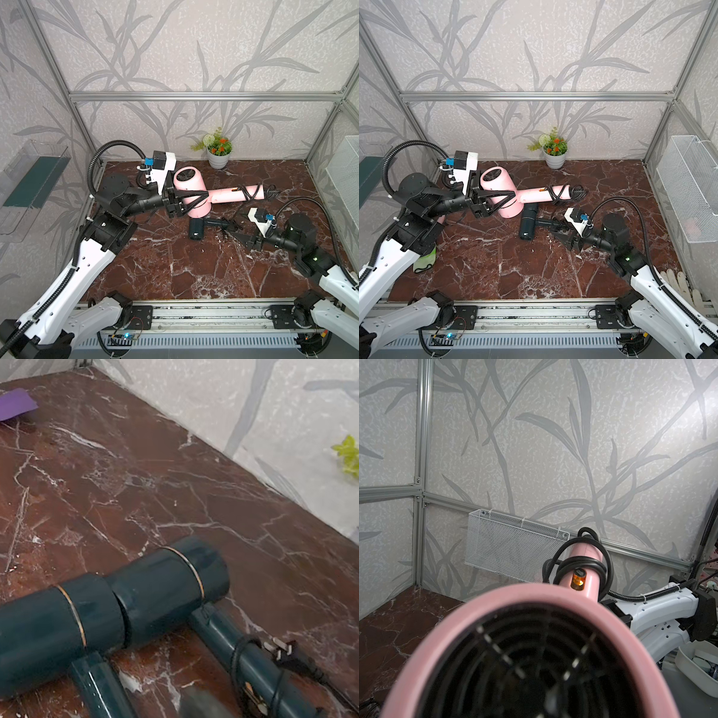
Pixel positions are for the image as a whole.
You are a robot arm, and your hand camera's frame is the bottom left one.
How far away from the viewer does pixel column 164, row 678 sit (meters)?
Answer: Somewhere near 0.396 m.
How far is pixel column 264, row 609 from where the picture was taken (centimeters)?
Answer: 49.6 cm or so.
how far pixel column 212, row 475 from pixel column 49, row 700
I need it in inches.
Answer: Somewhere around 15.9 in.
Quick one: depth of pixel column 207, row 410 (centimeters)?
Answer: About 73.9 cm.
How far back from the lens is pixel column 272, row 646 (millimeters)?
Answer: That's 456 mm.
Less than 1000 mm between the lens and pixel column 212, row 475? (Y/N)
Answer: Y.
